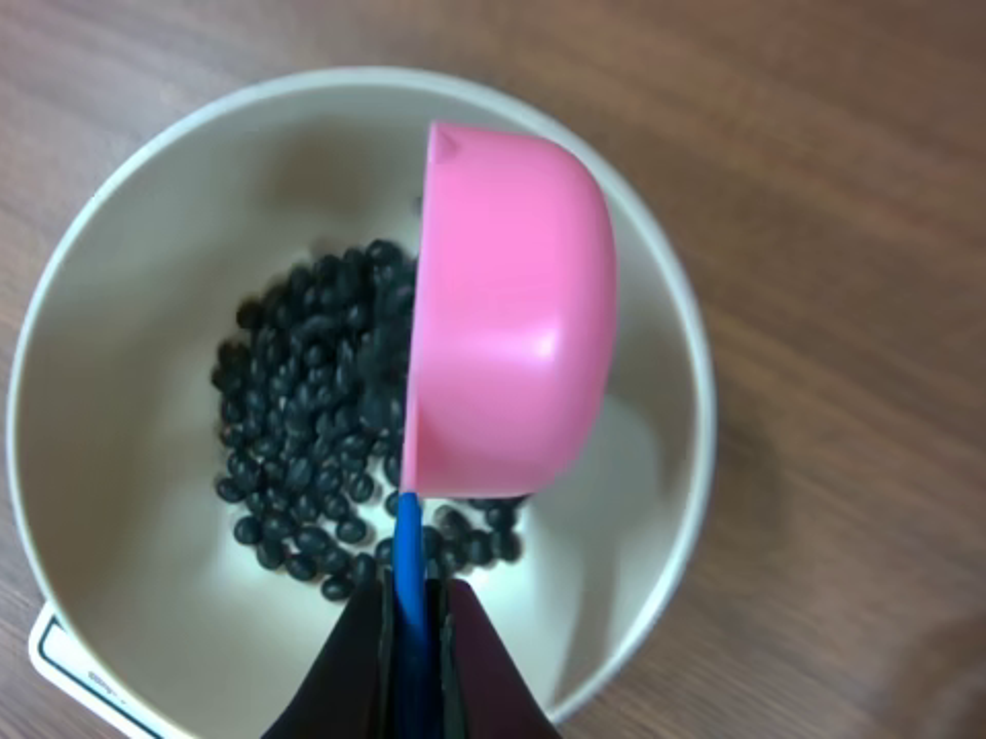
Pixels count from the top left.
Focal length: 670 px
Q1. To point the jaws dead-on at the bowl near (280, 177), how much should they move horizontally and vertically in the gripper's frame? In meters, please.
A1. Left: 0.041 meters, up: 0.041 meters.

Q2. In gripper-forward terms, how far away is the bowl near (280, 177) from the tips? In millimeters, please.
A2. 128 millimeters.

